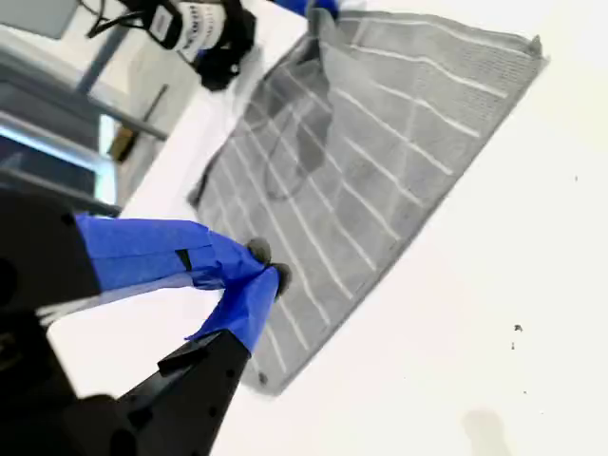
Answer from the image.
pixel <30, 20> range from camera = 107.1 centimetres.
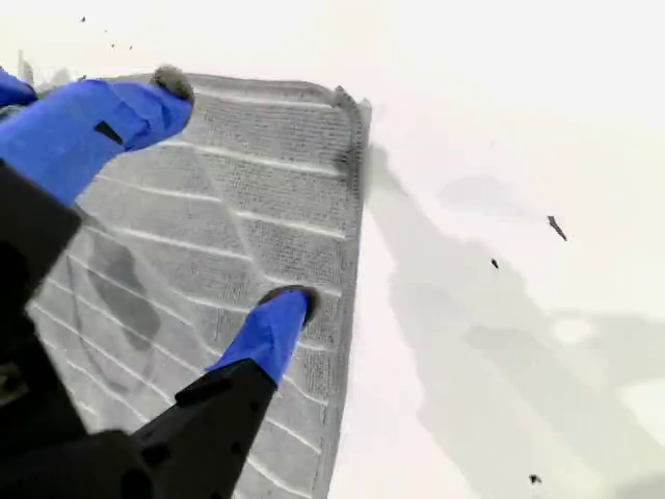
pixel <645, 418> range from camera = 14.8 centimetres.
